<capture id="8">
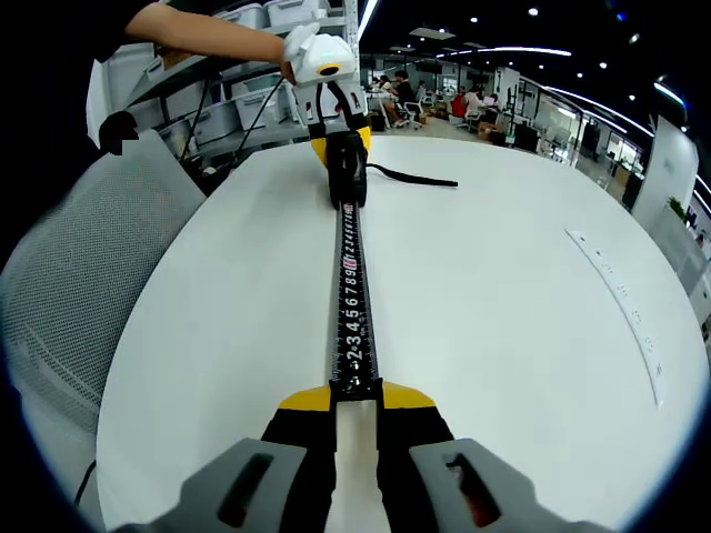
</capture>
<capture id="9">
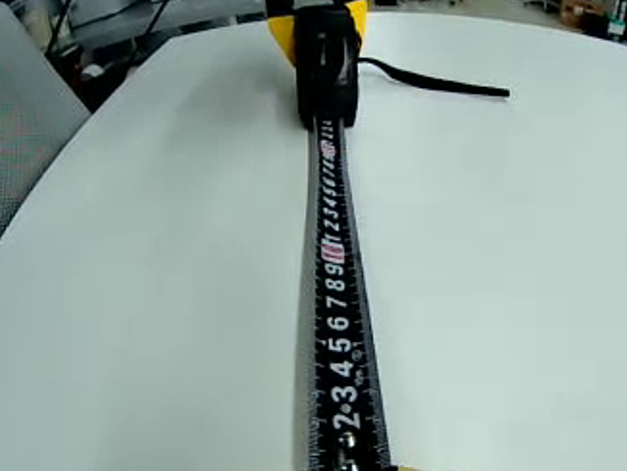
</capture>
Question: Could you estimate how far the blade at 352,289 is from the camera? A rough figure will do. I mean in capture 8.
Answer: Approx. 165 mm

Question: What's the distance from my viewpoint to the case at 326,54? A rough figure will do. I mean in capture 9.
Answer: Approx. 262 mm

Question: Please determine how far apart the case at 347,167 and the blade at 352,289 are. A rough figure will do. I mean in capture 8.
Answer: Approx. 150 mm

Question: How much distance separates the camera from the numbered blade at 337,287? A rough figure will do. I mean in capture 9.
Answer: Approx. 167 mm

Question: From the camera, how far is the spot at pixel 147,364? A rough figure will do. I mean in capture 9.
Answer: Approx. 165 mm

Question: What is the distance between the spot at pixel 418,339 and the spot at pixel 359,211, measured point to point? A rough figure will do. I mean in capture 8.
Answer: Approx. 153 mm

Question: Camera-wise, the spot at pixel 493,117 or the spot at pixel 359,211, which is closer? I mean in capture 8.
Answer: The spot at pixel 359,211

